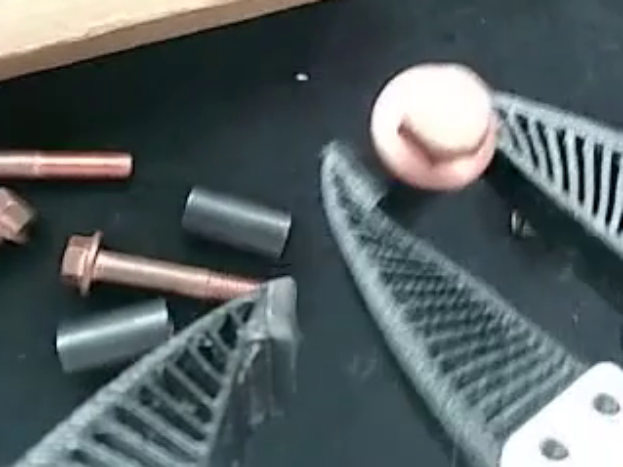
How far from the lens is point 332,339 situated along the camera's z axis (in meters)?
0.30

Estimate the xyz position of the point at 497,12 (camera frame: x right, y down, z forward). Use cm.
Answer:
(6.6, -7.9, 31.1)

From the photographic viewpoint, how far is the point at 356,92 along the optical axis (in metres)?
0.30

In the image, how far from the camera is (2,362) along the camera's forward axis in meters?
0.29

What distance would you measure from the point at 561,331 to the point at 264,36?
14.6 cm

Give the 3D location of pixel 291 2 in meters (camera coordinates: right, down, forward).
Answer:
(-0.006, -0.075, 0.287)

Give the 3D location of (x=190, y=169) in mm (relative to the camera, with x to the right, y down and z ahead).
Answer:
(-40, -21, 296)

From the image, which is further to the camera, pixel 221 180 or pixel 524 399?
pixel 221 180

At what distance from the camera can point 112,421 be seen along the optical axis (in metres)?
0.10

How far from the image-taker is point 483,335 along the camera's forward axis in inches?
5.67

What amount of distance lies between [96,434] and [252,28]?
21.7 cm

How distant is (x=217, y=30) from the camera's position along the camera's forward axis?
0.980ft

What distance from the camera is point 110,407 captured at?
0.11 meters

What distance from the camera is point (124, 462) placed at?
0.327 feet

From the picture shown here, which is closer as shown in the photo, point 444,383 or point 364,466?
point 444,383

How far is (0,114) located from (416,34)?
141mm

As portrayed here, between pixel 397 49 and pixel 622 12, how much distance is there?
0.09m

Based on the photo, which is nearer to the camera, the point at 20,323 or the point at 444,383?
the point at 444,383

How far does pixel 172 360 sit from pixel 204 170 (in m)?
0.18

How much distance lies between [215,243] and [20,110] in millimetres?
75

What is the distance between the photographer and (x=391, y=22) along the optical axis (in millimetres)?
306
